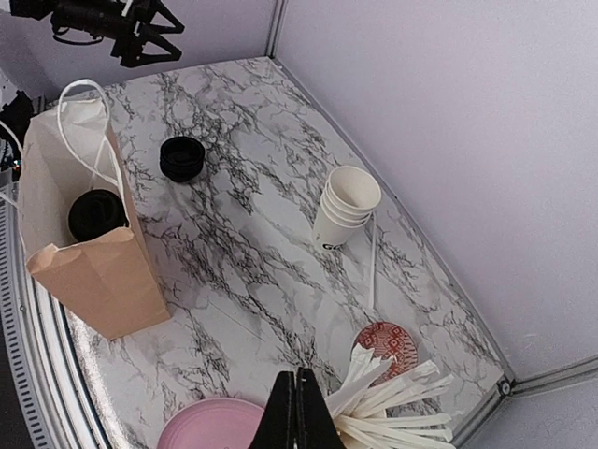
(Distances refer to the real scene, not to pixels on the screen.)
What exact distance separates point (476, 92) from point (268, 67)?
0.648 metres

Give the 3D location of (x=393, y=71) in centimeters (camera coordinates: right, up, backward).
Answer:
(22.2, 32.6, -62.2)

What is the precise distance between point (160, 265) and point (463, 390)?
60.9 cm

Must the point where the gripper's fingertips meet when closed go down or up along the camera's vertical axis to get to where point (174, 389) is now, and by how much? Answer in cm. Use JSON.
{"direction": "down", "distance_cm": 19.7}

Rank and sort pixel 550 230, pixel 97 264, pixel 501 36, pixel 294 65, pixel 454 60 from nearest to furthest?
1. pixel 97 264
2. pixel 501 36
3. pixel 550 230
4. pixel 454 60
5. pixel 294 65

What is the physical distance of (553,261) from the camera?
435mm

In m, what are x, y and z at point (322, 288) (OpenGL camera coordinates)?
(0.056, -0.117, -0.564)

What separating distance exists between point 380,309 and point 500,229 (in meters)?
0.276

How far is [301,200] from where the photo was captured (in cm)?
66.0

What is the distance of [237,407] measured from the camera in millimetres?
412

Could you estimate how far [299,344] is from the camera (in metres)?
0.498

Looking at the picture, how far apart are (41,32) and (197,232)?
0.676 metres

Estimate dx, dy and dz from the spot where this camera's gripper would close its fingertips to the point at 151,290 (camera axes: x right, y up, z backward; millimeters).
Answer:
(-170, -31, -268)

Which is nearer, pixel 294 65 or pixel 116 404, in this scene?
pixel 116 404

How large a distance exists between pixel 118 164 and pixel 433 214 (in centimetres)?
61.0

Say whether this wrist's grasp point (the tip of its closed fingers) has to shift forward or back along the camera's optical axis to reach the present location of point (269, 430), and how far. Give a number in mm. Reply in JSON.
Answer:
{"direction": "back", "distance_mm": 31}

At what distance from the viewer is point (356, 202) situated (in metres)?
0.528

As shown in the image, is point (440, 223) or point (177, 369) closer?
point (177, 369)

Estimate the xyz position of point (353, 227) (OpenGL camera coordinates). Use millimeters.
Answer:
(100, -9, -512)

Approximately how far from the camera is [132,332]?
0.440 metres

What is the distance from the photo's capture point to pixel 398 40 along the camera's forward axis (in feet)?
1.896

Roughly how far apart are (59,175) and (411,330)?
0.644 m

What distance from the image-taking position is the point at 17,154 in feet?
1.714

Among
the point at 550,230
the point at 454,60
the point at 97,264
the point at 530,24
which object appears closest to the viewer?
the point at 97,264

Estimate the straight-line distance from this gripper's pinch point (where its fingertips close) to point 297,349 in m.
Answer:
0.428

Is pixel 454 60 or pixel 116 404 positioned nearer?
pixel 116 404

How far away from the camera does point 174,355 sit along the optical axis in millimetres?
443
